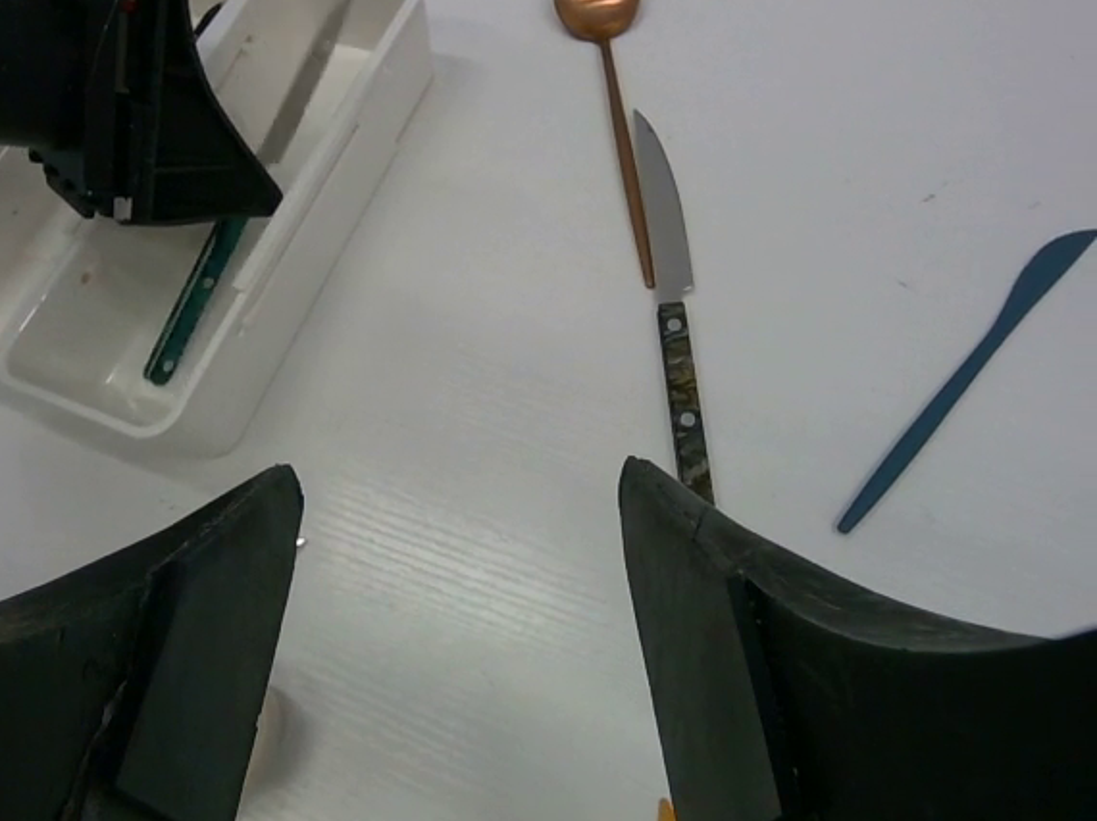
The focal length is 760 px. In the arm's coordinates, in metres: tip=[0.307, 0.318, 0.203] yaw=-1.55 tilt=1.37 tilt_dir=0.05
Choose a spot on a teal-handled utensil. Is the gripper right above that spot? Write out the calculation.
Teal-handled utensil: at (1055, 258)
Going straight down, the gripper lands at: (548, 639)
Gap right in the picture: about 0.233 m
Gap up in the picture: about 0.152 m
Picture right, in the arm's axes = (cos(yaw), sin(yaw)) = (cos(-1.55), sin(-1.55)) = (0.021, -1.000)
Picture up, in the arm's axes = (-sin(yaw), cos(yaw)) = (1.000, 0.021)
Move = gap right * picture right + gap up * picture up = 0.233 * (0.021, -1.000) + 0.152 * (1.000, 0.021) = (0.157, -0.230) m
New position = tip + move = (0.307, 0.318) + (0.157, -0.230) = (0.464, 0.088) m
Length of the move = sqrt(0.157^2 + (-0.230)^2) = 0.278 m
Lined up (within 0.02 m)? 0.278 >= 0.02, so no
